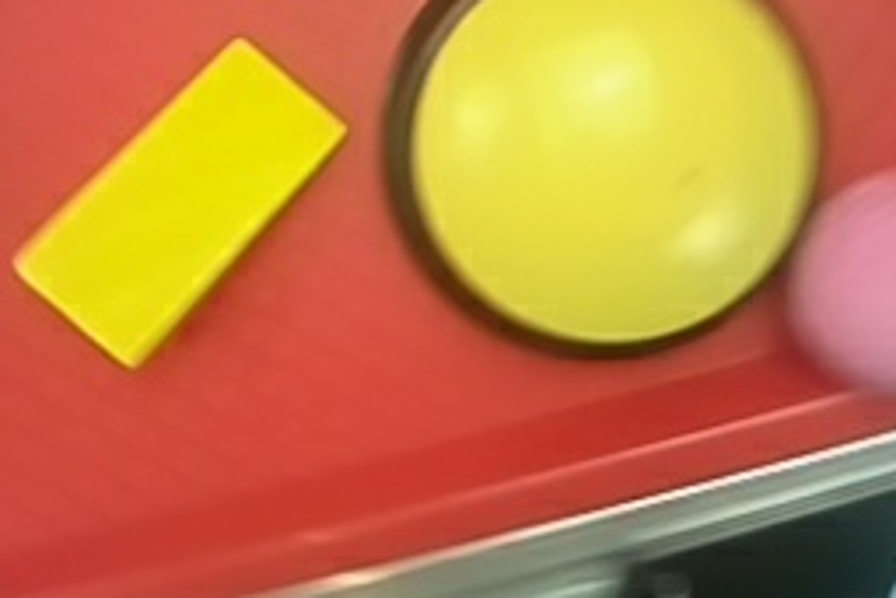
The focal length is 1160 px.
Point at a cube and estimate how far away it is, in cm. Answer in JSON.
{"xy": [183, 201], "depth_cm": 22.6}
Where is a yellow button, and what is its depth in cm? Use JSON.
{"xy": [610, 141], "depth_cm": 20.4}
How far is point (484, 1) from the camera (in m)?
0.205
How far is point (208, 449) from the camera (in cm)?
24.4
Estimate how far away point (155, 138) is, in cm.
22.7
